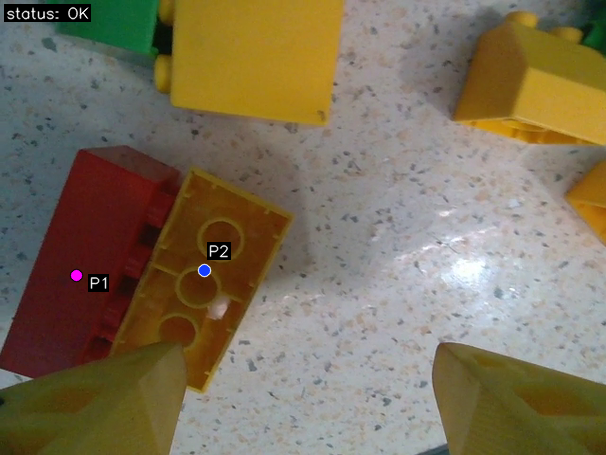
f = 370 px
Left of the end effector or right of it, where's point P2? left
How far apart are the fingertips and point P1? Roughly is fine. around 6 cm
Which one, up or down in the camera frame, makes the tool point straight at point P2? up
